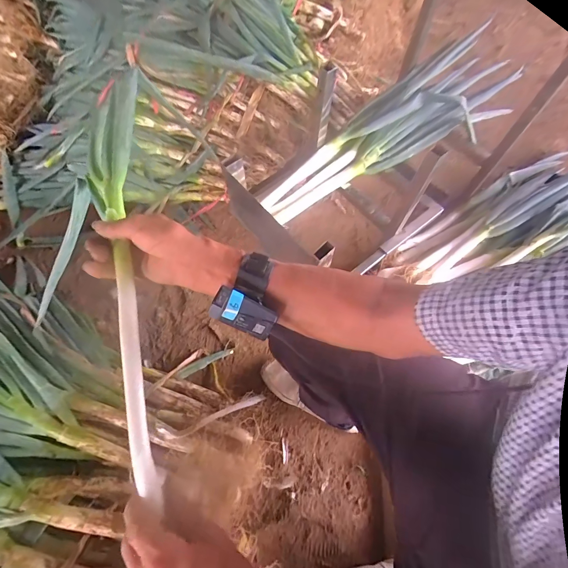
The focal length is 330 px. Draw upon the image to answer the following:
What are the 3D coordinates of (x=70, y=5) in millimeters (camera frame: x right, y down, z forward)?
(-633, -827, 989)

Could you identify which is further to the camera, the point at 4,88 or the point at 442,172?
the point at 4,88

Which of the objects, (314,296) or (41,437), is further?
(41,437)

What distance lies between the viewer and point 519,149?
3.727 feet

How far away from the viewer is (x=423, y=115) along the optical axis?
825mm

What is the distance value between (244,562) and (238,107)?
104.9 centimetres

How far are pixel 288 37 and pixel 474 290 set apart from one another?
1002 mm

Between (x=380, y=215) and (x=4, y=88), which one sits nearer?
(x=380, y=215)

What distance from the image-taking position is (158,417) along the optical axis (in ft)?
2.316

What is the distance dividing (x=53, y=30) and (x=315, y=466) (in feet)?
4.963

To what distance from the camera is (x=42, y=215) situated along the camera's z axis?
0.976m

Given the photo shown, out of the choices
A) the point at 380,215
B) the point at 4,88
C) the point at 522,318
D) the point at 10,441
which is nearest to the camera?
the point at 522,318

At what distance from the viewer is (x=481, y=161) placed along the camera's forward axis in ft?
2.976

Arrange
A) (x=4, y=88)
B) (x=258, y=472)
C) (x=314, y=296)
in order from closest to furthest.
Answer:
(x=314, y=296)
(x=258, y=472)
(x=4, y=88)

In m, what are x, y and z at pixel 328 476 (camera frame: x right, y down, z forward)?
(0.098, 0.421, 0.728)

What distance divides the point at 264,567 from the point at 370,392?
0.476 m

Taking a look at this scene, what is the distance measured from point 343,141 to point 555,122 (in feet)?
2.755

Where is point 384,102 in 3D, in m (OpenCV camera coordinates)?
(0.265, -0.480, 0.881)

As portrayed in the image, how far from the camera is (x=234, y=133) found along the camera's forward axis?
3.282 feet

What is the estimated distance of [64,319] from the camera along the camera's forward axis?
747mm

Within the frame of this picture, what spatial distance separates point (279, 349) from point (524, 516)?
0.312 meters

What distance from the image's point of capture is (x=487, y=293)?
0.908 ft

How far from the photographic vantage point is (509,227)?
84.9 cm
